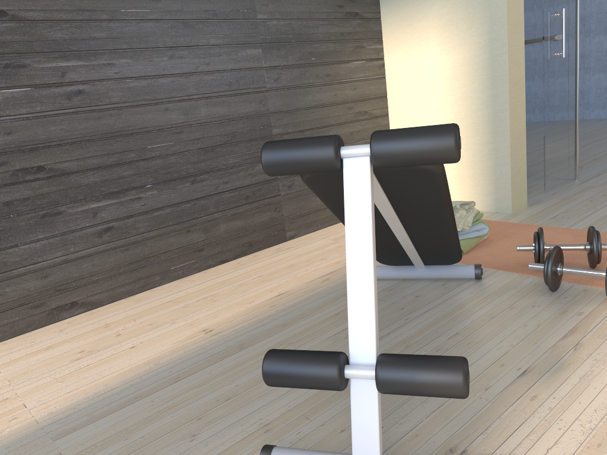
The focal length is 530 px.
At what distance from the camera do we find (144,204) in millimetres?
2544

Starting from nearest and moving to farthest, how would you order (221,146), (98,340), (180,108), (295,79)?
(98,340) < (180,108) < (221,146) < (295,79)

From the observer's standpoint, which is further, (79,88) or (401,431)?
(79,88)

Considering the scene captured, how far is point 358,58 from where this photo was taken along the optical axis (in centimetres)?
340

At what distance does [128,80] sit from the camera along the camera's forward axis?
7.97 ft

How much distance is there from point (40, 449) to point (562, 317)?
1.67 m

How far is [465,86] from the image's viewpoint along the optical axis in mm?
3179

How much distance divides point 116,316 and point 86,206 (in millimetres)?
513

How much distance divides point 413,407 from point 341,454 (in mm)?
321

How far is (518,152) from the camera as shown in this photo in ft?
10.3

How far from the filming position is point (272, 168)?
1.19 metres

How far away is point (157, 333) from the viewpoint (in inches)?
81.9

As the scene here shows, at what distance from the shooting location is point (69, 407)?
63.7 inches

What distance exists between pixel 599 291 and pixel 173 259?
6.26 feet

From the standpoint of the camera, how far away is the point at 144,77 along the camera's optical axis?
248cm

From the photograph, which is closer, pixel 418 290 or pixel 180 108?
pixel 418 290

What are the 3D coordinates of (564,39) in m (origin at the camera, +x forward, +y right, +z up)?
(3.33, 1.65, 1.19)

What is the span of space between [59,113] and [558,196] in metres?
2.97

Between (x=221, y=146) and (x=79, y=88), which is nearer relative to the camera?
(x=79, y=88)

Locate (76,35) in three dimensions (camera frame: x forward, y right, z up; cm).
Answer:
(226, -98, 83)

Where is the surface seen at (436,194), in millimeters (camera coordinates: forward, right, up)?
(1355, 343, 85)

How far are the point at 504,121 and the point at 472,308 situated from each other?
153cm

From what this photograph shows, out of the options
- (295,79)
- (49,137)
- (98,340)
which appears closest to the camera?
(98,340)
